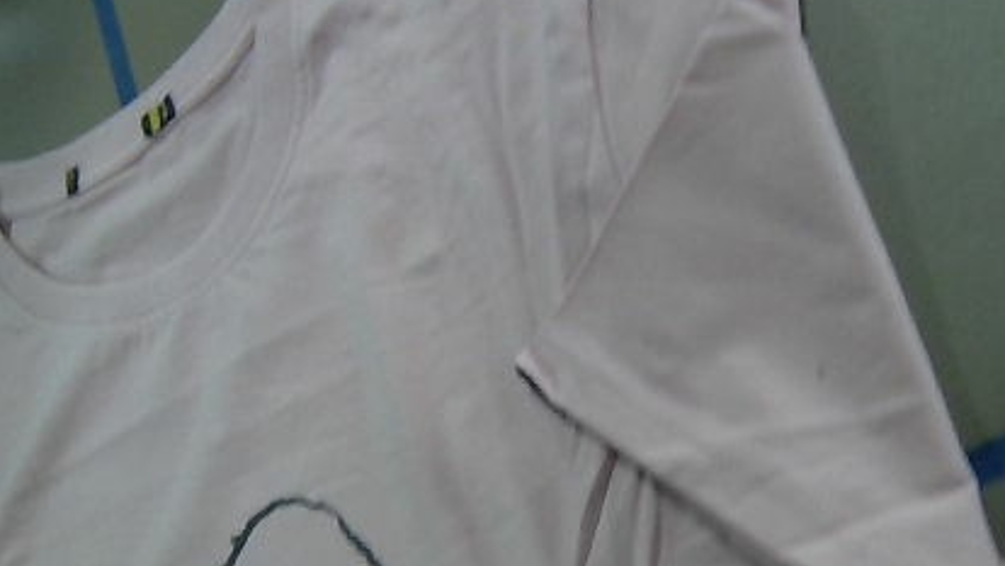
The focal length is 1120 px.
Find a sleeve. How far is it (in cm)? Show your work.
Pixel: (729, 338)
Edge pixels: (558, 409), (898, 292)
Span in the image = sqrt((898 - 558)^2 + (409 - 292)^2) = 360 px
Real span ≈ 10.4 cm
Depth = focal length * real span / span in the image = 1120 * 10.4 / 360 = 32.4 cm
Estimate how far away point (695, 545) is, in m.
0.31
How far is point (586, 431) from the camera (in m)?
0.34
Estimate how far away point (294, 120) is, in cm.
40.2
